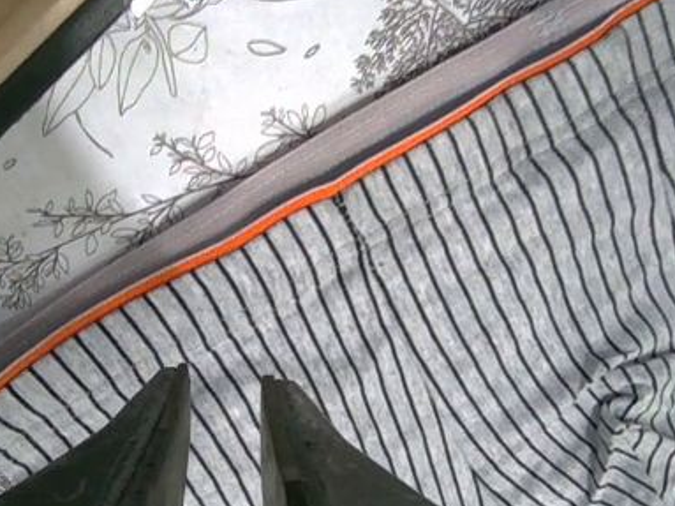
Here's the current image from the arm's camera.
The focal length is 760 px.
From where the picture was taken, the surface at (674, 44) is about 8.5 in away.
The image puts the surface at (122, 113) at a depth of 6.5 in.
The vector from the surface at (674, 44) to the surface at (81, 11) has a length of 6.4 in.
